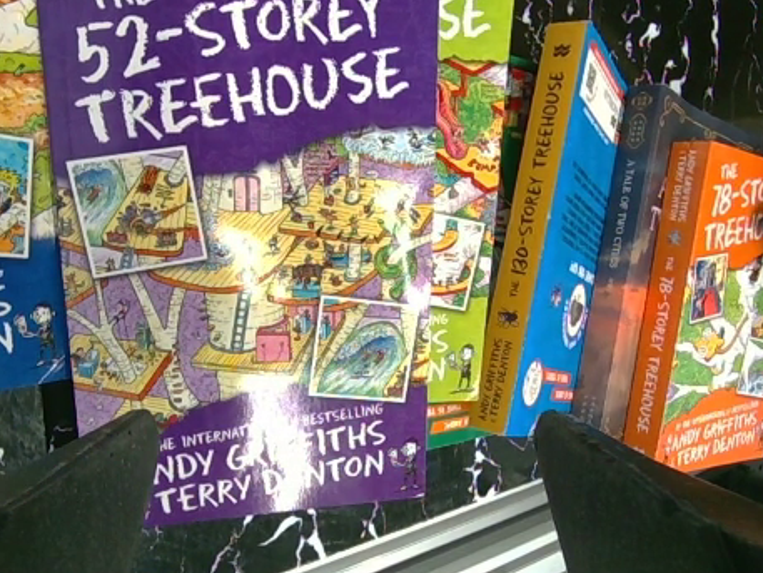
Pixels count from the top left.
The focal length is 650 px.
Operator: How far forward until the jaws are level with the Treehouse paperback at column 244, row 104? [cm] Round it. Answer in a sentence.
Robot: Ignoring sideways offset, the Treehouse paperback at column 244, row 104 is ahead of the fingertips along the gripper's pointing direction by 12cm.
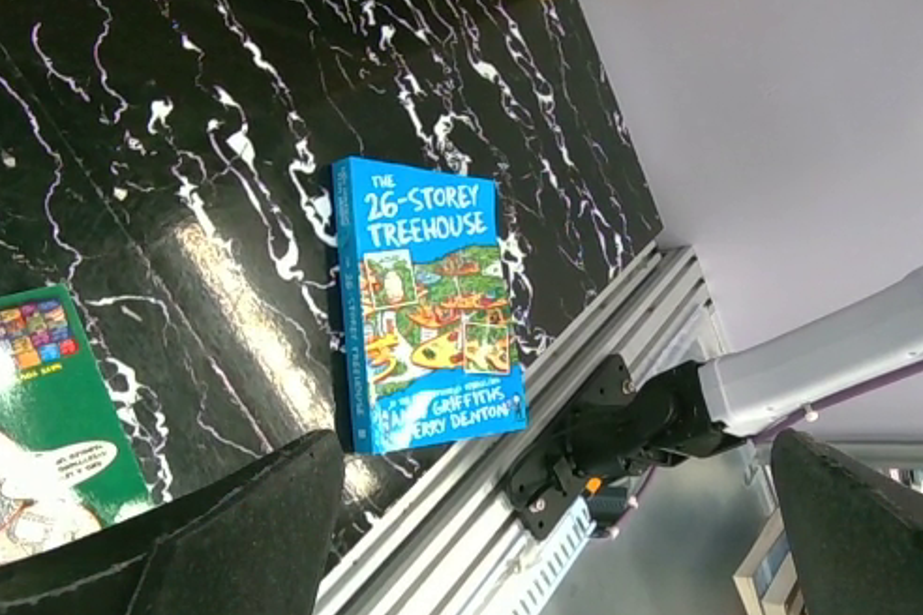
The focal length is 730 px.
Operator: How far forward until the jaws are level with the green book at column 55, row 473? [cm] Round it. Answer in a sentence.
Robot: Ignoring sideways offset, the green book at column 55, row 473 is ahead of the fingertips along the gripper's pointing direction by 9cm.
